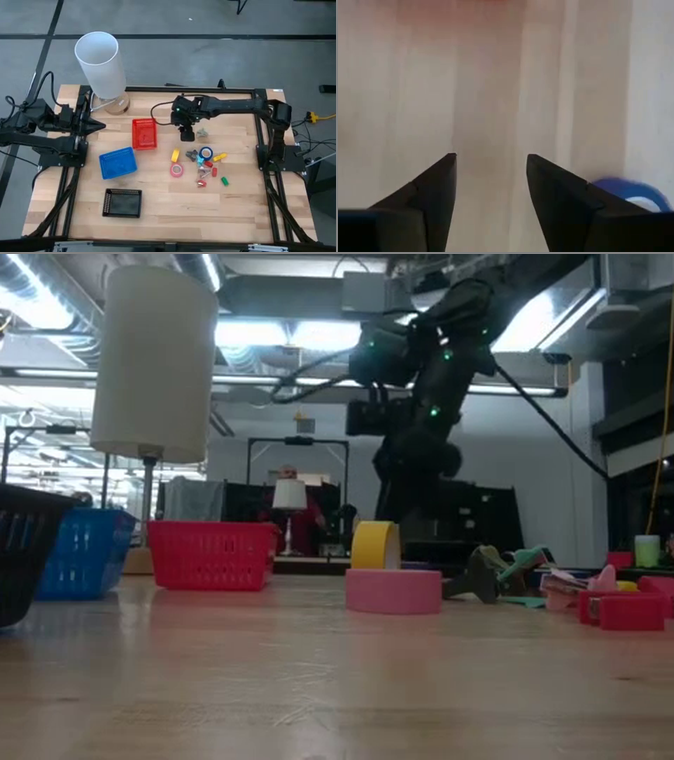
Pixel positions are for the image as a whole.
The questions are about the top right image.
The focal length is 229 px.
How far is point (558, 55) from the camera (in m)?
0.175
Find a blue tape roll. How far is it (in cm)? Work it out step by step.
Pixel: (631, 194)
Edge pixels: (604, 177), (670, 207)
Apparent size = sqrt((670 - 604)**2 + (207 - 177)**2) = 72 px
Physical size ~ 5.5 cm
Depth = focal length * physical size / apparent size = 229 * 5.5 / 72 = 17.5 cm
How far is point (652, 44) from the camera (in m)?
0.186
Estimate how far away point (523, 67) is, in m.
0.171
